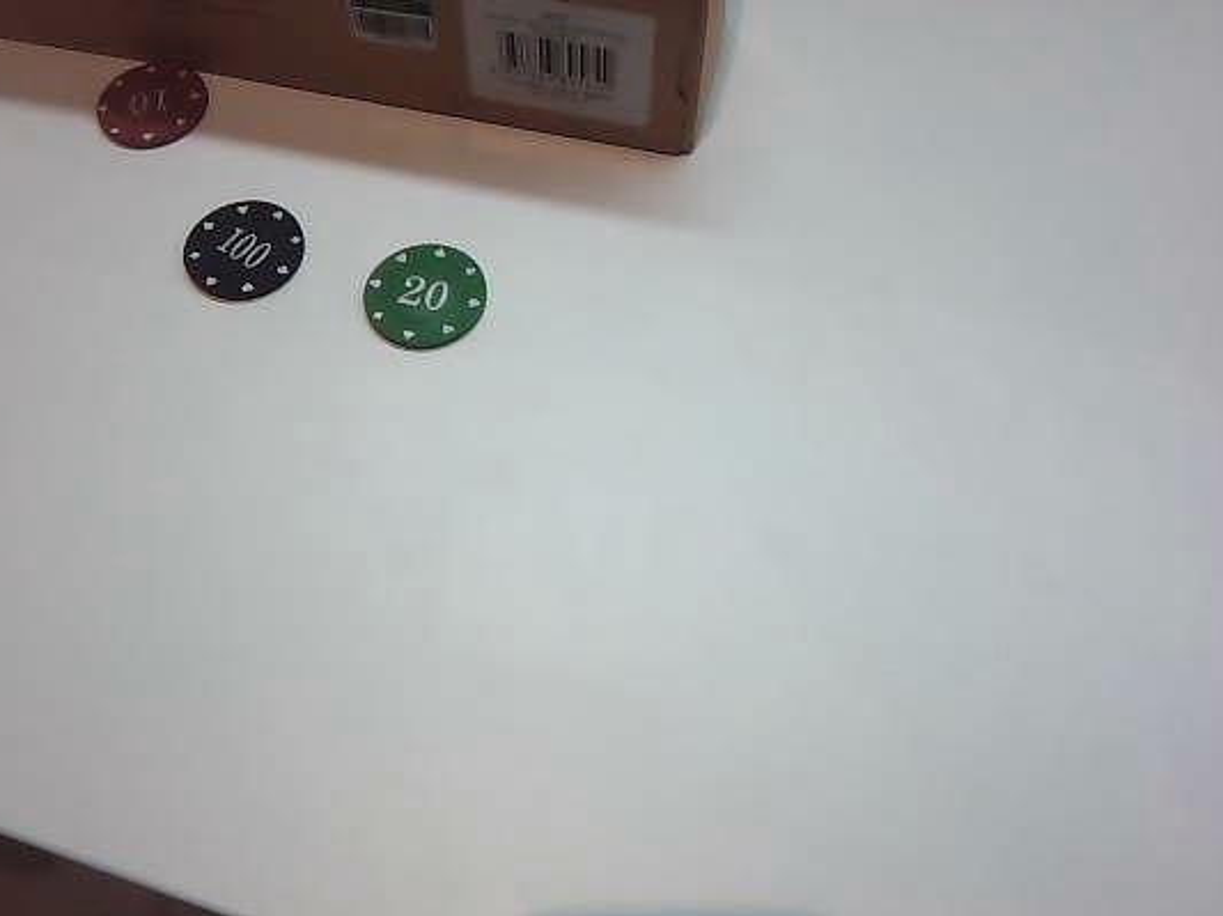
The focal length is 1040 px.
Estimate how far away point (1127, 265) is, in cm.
31.6
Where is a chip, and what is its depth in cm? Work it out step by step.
Location: (154, 104)
Endpoints: (107, 135), (199, 74)
Size in pixels = sqrt((199 - 107)^2 + (135 - 74)^2) = 110 px
Real size: about 3.9 cm
Depth = focal length * real size / size in pixels = 1040 * 3.9 / 110 = 36.9 cm
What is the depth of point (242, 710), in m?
0.274
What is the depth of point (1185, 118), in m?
0.339
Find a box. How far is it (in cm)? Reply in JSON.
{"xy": [329, 44], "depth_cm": 34.5}
